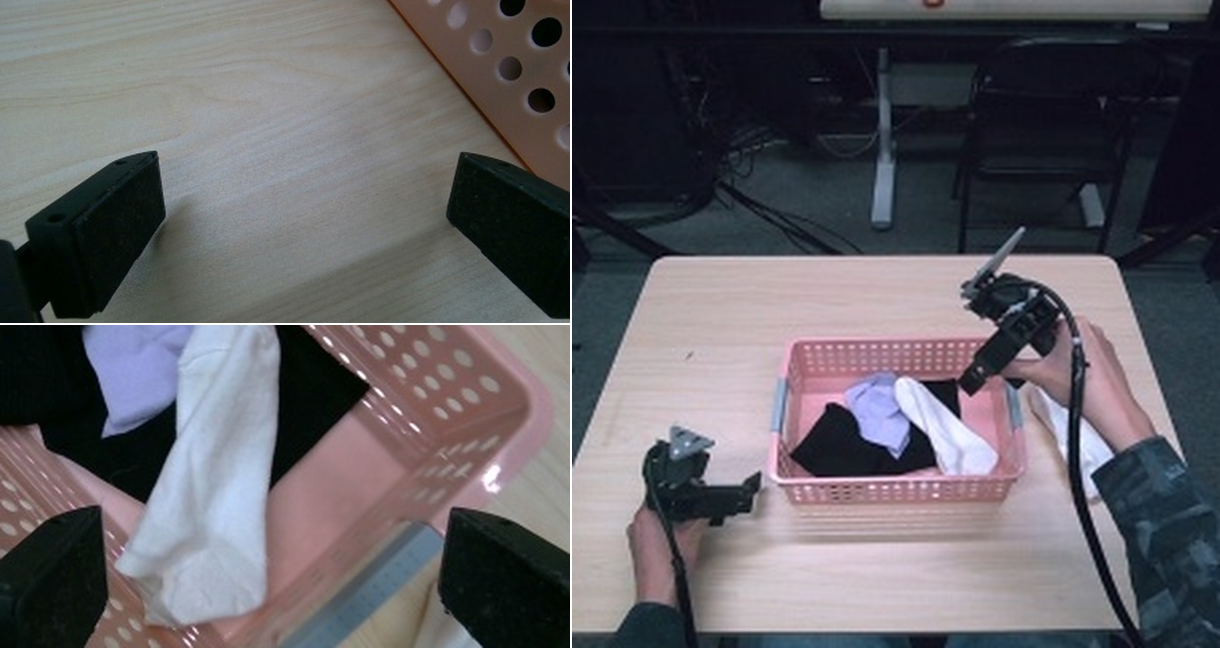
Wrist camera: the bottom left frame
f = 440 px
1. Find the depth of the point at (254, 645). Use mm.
The camera is separated from the point at (254, 645) by 205 millimeters.
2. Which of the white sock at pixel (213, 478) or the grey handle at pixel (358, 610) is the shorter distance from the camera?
The nearer to the camera, of the white sock at pixel (213, 478) and the grey handle at pixel (358, 610), is the grey handle.
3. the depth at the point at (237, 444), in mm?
The point at (237, 444) is at a depth of 226 millimeters.
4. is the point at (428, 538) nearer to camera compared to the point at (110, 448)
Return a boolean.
True
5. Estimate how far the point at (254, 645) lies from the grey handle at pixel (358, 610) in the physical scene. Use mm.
The distance separating the grey handle at pixel (358, 610) and the point at (254, 645) is roughly 63 millimeters.
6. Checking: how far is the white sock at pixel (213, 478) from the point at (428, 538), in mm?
As the crow flies, the white sock at pixel (213, 478) to the point at (428, 538) is 107 millimeters.
